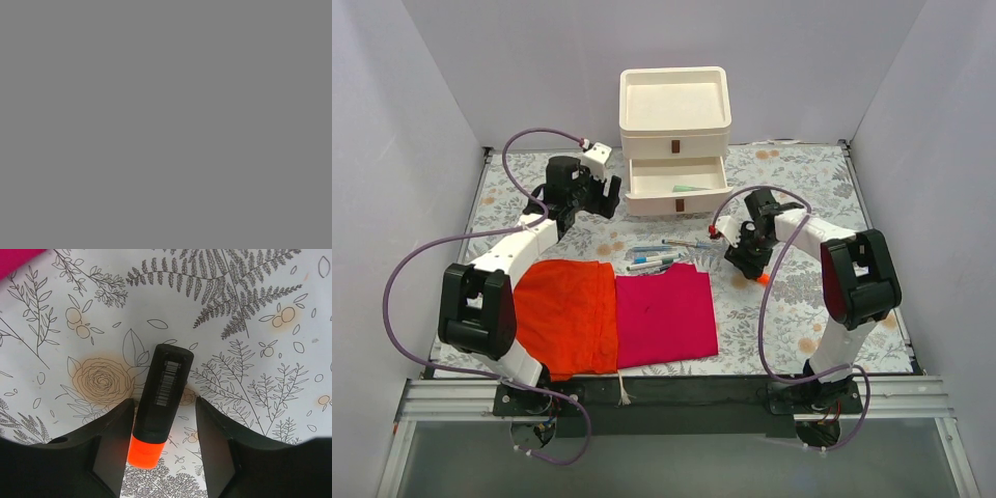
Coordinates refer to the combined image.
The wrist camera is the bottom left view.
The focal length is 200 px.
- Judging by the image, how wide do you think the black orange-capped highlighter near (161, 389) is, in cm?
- Approx. 2.6 centimetres
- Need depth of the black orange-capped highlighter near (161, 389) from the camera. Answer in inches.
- Approx. 5.1 inches
